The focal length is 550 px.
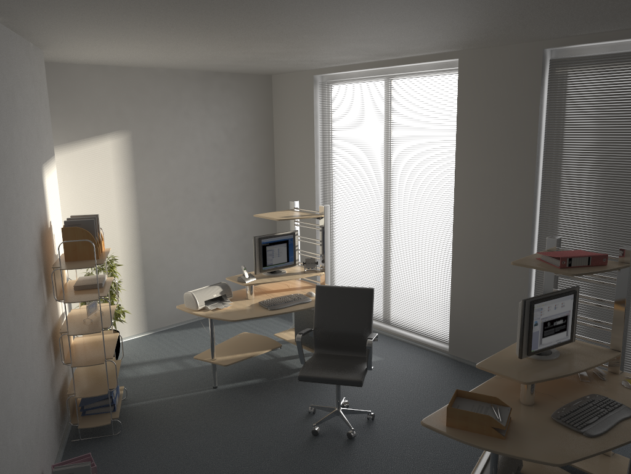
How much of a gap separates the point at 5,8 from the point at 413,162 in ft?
13.1

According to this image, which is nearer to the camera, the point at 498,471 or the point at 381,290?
the point at 498,471

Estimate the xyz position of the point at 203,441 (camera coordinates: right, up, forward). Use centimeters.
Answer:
(-85, -156, 418)

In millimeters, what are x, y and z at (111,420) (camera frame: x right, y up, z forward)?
(-1589, -1426, 4252)

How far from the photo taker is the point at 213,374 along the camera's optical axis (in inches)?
196

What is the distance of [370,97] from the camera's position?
6.13m

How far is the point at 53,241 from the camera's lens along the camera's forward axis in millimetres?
4377

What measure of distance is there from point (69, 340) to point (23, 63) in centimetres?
212

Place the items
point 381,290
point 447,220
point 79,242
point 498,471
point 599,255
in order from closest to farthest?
point 498,471, point 599,255, point 79,242, point 447,220, point 381,290

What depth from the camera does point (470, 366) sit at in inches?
211

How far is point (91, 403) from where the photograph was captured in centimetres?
431

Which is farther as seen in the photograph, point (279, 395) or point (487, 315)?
point (487, 315)

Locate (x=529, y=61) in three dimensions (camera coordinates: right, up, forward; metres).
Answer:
(1.78, 1.46, 4.55)

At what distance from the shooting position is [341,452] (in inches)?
158

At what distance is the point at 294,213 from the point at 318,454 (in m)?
2.43

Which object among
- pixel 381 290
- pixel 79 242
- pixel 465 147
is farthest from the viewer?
pixel 381 290

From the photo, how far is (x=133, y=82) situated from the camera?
5860mm

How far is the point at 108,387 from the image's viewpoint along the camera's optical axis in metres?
4.22

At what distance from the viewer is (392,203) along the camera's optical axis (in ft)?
20.1

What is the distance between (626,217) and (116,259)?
4641 millimetres

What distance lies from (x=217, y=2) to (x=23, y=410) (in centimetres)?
258

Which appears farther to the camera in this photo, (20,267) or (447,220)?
(447,220)

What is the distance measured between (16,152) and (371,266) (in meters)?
4.07
